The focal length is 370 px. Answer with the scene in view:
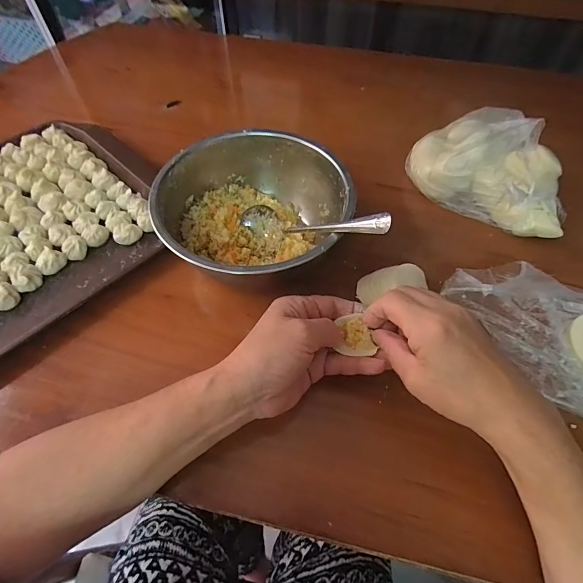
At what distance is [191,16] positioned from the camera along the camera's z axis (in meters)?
0.921

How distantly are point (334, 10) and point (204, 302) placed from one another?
0.667m

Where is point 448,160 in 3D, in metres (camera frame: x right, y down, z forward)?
(0.180, -0.150, 0.419)

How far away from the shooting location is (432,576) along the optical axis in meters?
0.900

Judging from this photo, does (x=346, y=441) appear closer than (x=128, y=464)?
No

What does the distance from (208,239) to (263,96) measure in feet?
2.100

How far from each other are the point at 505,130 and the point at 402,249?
0.160 meters

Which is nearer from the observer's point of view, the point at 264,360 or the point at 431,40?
the point at 264,360

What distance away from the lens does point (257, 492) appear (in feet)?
0.942

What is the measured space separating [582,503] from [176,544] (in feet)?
1.588

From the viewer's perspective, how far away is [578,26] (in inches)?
25.95

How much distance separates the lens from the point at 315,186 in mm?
410

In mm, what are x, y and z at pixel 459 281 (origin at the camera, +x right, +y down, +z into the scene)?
(159, -10, 347)

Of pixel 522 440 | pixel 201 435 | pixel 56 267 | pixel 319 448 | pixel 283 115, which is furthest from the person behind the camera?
pixel 283 115

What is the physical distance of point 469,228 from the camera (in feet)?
1.432

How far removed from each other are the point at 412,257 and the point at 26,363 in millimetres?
411

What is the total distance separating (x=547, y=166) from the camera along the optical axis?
0.421 metres

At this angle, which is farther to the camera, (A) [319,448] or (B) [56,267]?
(B) [56,267]

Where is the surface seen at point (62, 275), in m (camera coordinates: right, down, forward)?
(-0.241, -0.016, 0.386)

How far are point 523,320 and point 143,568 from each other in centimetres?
54.2

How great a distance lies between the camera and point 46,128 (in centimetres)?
50.5

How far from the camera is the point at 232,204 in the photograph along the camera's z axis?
1.312ft

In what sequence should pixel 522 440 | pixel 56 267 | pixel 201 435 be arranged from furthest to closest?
pixel 56 267, pixel 201 435, pixel 522 440
